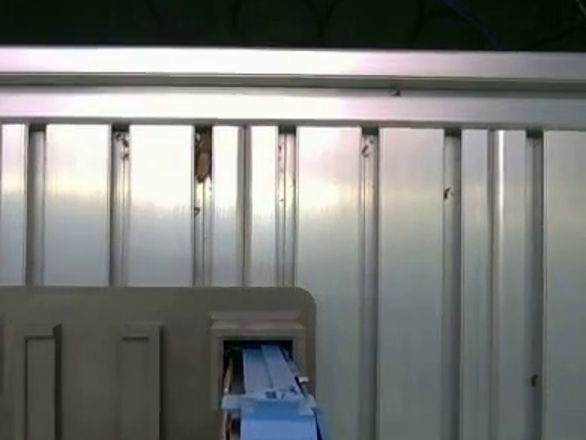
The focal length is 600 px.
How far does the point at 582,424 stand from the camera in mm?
295

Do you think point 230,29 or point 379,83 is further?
point 230,29

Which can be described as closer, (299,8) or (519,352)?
(519,352)

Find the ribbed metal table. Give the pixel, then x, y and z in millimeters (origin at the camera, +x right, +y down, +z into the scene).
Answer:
[513, 274], at (106, 26, 297)

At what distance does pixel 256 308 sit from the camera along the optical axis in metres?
0.28

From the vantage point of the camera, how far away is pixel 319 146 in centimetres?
29.1

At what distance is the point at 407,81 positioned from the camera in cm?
29.6

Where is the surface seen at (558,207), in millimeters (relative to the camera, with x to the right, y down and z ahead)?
(128, -5, 301)

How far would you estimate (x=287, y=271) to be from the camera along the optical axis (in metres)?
0.29

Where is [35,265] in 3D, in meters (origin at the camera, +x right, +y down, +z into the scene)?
(-0.123, 0.021, 0.275)

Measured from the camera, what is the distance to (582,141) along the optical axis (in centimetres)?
30.4

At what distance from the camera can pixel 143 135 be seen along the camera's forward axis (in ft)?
0.93

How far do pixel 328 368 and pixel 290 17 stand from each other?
97.1cm

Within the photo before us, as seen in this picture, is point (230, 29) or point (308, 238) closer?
point (308, 238)

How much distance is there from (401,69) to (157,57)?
11.7 cm

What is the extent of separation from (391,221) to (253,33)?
921 millimetres

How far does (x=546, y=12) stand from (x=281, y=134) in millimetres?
1078

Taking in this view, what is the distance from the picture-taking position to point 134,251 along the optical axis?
0.28m
